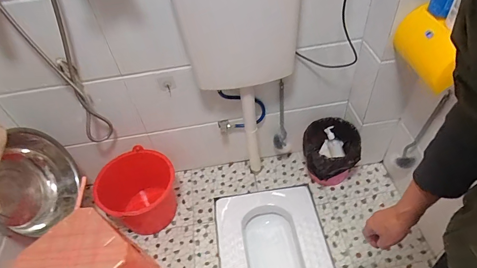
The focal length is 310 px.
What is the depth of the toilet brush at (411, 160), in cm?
110.4
